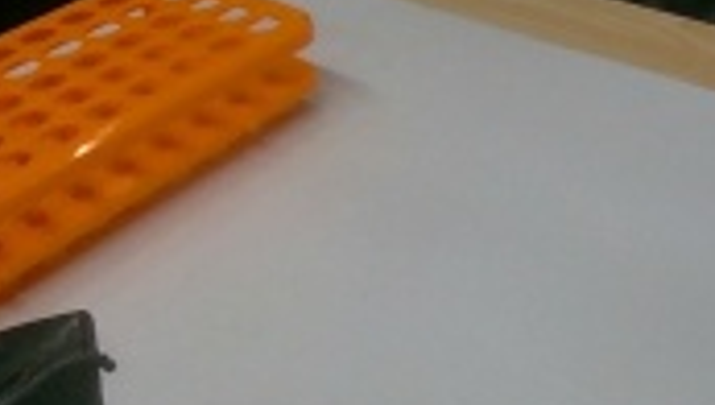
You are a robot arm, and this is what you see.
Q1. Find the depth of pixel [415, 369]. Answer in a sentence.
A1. The scene depth at pixel [415, 369] is 12.3 inches.

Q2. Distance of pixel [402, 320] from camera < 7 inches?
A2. No.

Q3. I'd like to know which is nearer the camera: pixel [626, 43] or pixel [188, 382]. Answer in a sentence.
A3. Out of pixel [626, 43] and pixel [188, 382], closest to the camera is pixel [188, 382].

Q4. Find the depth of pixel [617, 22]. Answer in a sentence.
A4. The estimated depth of pixel [617, 22] from the camera is 21.0 inches.

